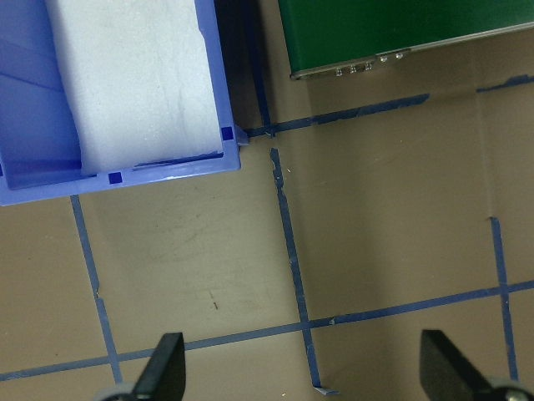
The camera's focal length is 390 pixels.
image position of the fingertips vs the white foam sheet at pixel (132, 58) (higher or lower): lower
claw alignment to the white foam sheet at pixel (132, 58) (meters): 0.157 left, 0.179 up
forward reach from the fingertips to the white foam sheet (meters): 0.264
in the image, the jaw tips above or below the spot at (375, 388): above
